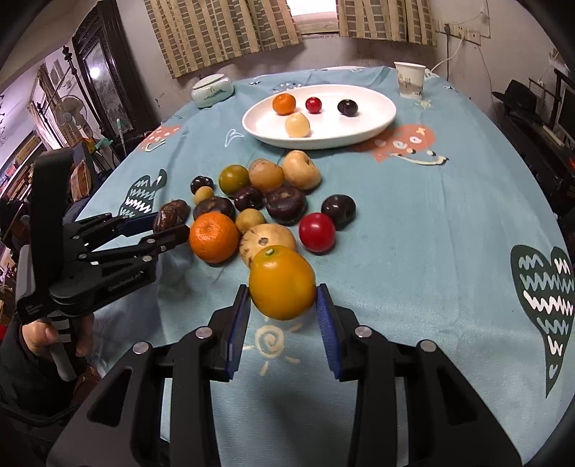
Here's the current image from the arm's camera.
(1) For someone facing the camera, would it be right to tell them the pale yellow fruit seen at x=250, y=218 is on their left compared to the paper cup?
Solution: No.
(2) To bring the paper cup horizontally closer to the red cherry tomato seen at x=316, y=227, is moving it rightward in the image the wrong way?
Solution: Yes.
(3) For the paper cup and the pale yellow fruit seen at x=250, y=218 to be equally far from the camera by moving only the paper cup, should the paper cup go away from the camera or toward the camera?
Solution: Toward the camera.
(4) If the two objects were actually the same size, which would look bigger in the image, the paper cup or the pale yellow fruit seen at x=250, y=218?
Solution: The pale yellow fruit.
